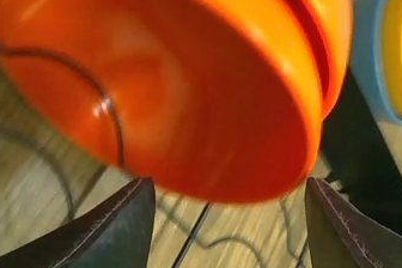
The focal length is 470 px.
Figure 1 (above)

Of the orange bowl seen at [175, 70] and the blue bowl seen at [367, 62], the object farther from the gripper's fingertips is the blue bowl.
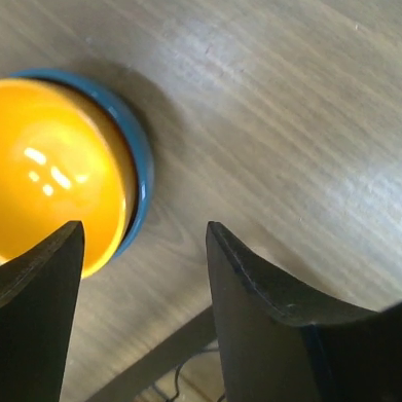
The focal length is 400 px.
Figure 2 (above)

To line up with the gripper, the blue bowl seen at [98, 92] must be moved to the right in this image.
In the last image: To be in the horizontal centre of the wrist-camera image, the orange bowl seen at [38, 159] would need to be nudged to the right.
